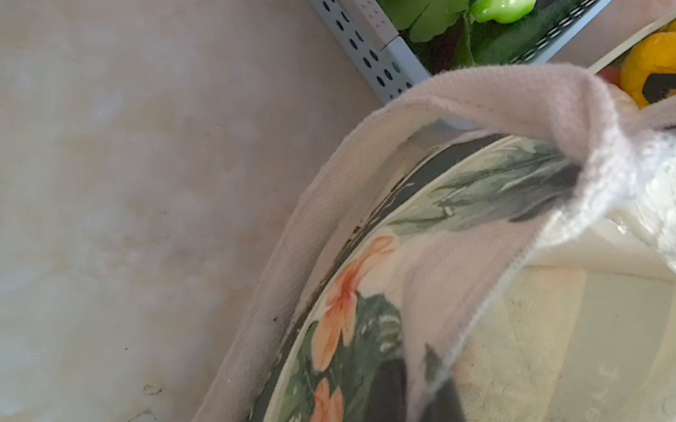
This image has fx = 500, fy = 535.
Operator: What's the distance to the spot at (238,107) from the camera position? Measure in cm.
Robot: The camera is 32 centimetres from the spot at (238,107).
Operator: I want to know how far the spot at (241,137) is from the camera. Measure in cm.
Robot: The camera is 32 centimetres from the spot at (241,137).
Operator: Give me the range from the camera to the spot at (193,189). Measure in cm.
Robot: I'd say 31 centimetres.
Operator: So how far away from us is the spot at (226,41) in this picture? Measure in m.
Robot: About 0.32 metres from the camera.
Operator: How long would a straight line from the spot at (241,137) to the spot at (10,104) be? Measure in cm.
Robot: That's roughly 12 centimetres.
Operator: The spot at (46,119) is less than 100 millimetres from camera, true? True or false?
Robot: False
